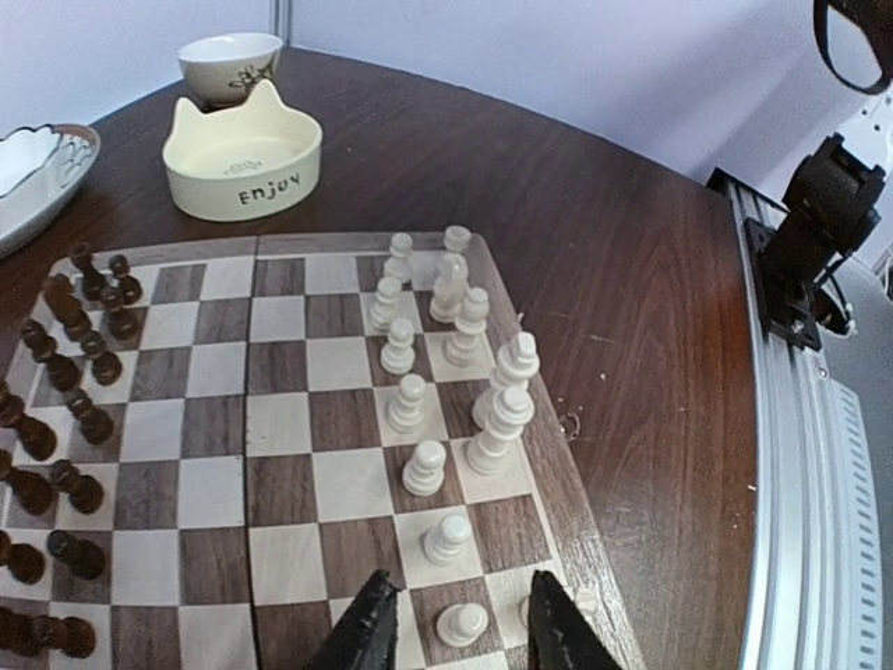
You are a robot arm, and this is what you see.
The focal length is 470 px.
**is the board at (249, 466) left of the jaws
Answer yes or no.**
Yes.

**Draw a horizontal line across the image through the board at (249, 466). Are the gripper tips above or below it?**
Below.

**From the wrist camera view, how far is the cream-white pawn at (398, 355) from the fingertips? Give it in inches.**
5.3 inches.

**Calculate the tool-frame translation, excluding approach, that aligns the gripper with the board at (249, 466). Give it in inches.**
Left: 3.5 inches / down: 1.1 inches.

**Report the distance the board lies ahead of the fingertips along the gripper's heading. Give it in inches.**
3.0 inches.

